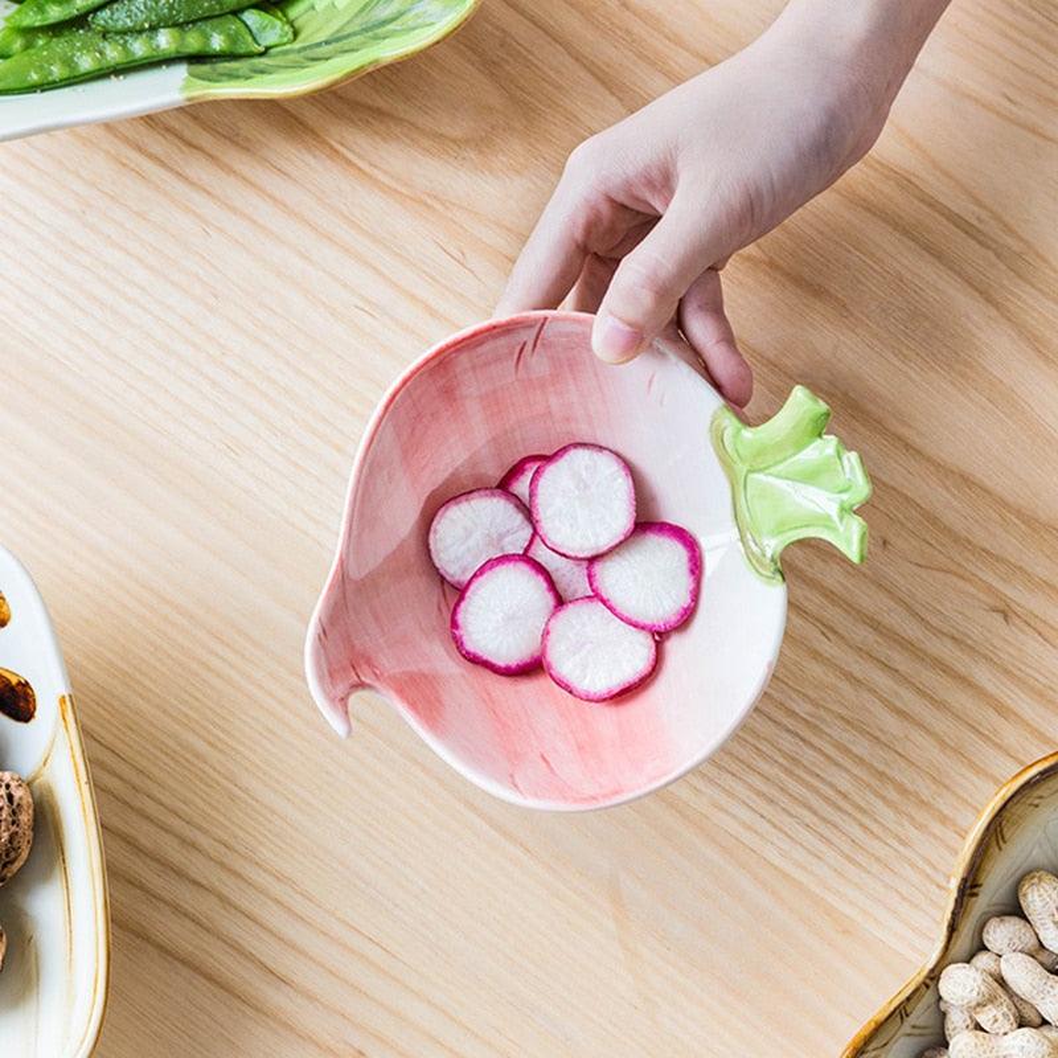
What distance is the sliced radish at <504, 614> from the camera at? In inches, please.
27.1
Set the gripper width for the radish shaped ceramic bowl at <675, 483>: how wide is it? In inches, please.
6.3
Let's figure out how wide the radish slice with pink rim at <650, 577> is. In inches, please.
1.4
